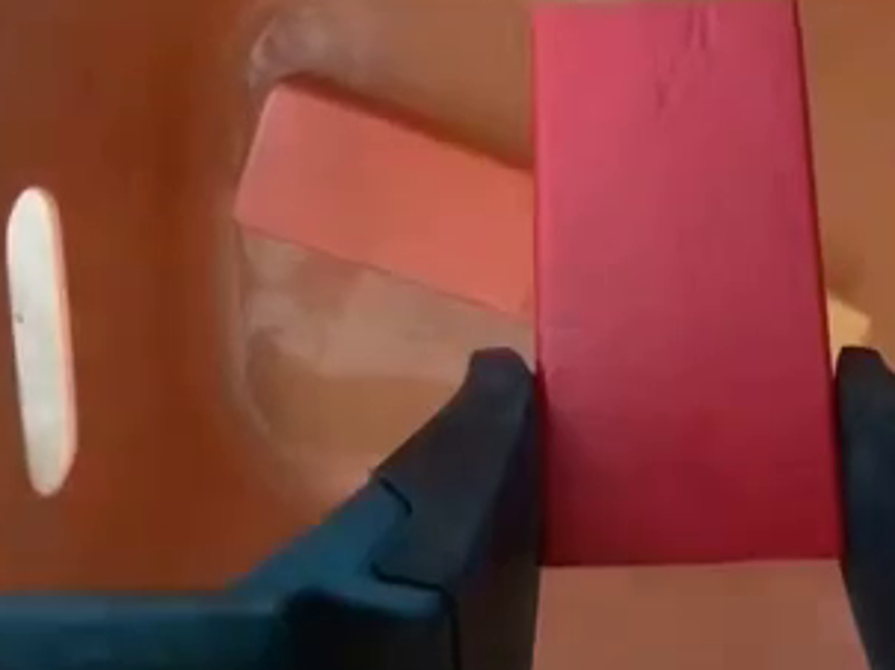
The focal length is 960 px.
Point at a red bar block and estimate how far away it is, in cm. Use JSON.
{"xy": [689, 478], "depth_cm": 9.5}
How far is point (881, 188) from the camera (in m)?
0.223
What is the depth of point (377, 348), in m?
0.211
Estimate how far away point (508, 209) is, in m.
0.197
